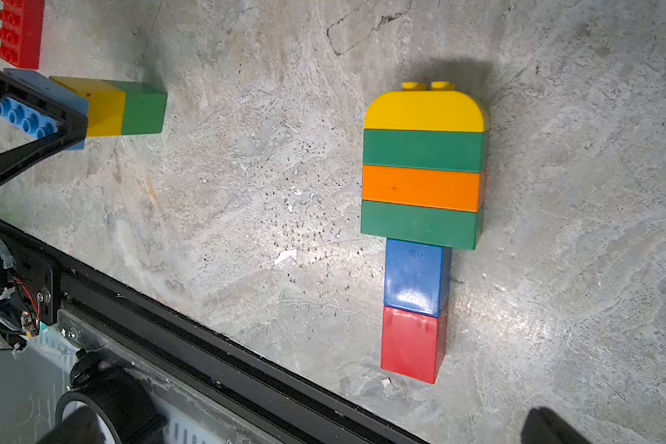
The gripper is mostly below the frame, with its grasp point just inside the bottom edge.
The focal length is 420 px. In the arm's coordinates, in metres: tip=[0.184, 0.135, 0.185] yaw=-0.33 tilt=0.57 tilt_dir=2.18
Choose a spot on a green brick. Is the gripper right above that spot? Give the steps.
Green brick: at (443, 228)
Where the gripper would land: (438, 258)
Gap right in the image ≈ 0.001 m
Gap up in the image ≈ 0.015 m
Image right, in the arm's axes = (cos(yaw), sin(yaw)) = (cos(-0.33), sin(-0.33)) = (0.946, -0.324)
Image up, in the arm's axes = (-sin(yaw), cos(yaw)) = (0.324, 0.946)
Move = gap right × image right + gap up × image up = 0.001 × (0.946, -0.324) + 0.015 × (0.324, 0.946) = (0.006, 0.014) m
Goal = tip + move = (0.184, 0.135) + (0.006, 0.014) = (0.190, 0.149) m
Length of the move = √(0.006² + 0.014²) = 0.015 m
Lined up (within 0.02 m)? 0.015 < 0.02, so yes
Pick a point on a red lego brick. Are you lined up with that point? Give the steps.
Red lego brick: at (414, 332)
Where the gripper would land: (438, 258)
Gap right in the image ≈ -0.012 m
Gap up in the image ≈ -0.043 m
Image right, in the arm's axes = (cos(yaw), sin(yaw)) = (cos(-0.33), sin(-0.33)) = (0.946, -0.324)
Image up, in the arm's axes = (-sin(yaw), cos(yaw)) = (0.324, 0.946)
Move = gap right × image right + gap up × image up = -0.012 × (0.946, -0.324) + (-0.043) × (0.324, 0.946) = (-0.025, -0.037) m
Goal = tip + move = (0.184, 0.135) + (-0.025, -0.037) = (0.159, 0.098) m
Length of the move = √((-0.025)² + (-0.037)²) = 0.045 m
Lined up (within 0.02 m)? 0.045 ≥ 0.02, so no
